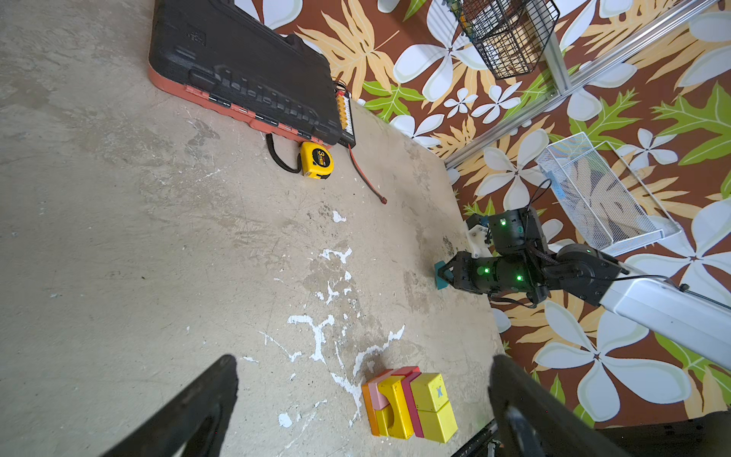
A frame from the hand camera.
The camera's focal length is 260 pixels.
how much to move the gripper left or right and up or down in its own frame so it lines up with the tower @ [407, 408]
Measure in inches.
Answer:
The gripper should go 2.2 inches right and 9.6 inches down.
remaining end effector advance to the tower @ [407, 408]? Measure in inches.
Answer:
Around 5.0 inches to go.
